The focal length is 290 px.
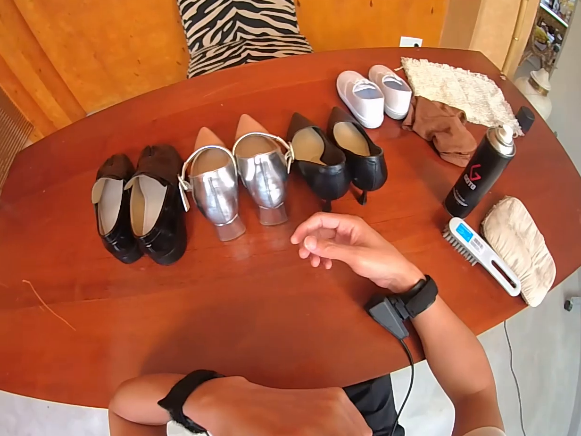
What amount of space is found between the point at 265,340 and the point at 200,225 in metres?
0.216

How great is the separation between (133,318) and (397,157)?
54.5 cm

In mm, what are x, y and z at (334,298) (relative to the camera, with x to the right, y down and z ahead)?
(65, 114, 404)

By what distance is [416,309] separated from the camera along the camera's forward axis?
31.5 cm

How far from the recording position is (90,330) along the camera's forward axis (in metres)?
0.372

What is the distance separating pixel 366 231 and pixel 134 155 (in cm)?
50.3

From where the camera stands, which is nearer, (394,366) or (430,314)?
(430,314)

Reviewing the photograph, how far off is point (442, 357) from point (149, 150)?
604mm

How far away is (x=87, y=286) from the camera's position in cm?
41.8

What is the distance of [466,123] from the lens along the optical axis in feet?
1.826

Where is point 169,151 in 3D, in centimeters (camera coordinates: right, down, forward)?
(-22.8, -12.9, 51.2)

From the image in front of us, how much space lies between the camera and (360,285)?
417mm

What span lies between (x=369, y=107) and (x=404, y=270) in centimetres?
33.7

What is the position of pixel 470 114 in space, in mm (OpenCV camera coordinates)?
(444, -245, 572)

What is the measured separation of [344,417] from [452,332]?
0.243m

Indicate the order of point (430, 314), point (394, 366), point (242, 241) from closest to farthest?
point (430, 314), point (394, 366), point (242, 241)

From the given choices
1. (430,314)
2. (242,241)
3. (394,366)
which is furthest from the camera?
(242,241)

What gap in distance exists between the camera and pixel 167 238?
41.1cm

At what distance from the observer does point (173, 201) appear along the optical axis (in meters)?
0.433

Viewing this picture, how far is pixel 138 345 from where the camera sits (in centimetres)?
37.0

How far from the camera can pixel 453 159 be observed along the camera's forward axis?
1.653ft

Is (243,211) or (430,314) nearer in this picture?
(430,314)
